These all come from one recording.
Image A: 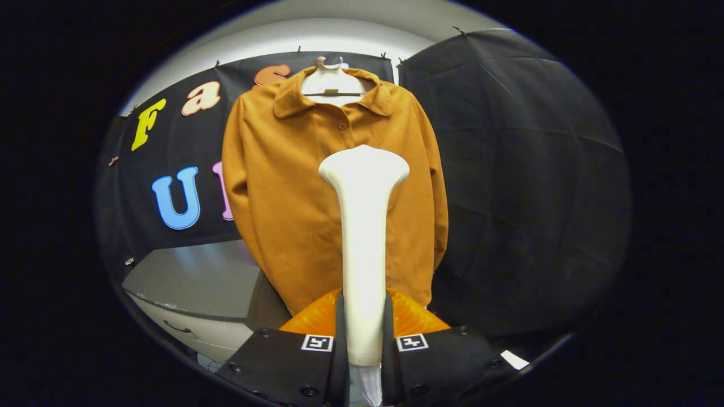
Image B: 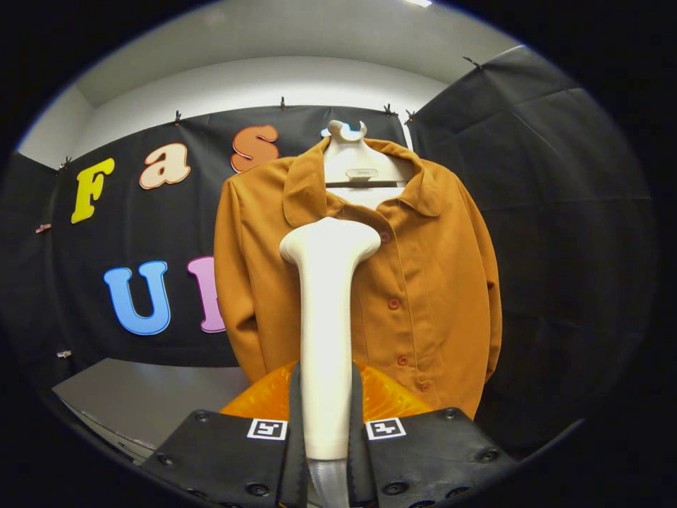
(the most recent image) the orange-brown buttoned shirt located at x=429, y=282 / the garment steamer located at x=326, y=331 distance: 23.7 cm
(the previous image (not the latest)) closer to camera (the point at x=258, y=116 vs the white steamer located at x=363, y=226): The white steamer located at x=363, y=226
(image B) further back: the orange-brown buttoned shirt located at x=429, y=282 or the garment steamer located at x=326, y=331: The orange-brown buttoned shirt
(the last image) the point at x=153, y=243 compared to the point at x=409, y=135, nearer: The point at x=153, y=243
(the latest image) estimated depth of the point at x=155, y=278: 66.0 cm
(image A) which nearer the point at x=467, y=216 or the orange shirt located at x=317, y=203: The orange shirt located at x=317, y=203
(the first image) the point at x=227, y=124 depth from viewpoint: 25.1 cm
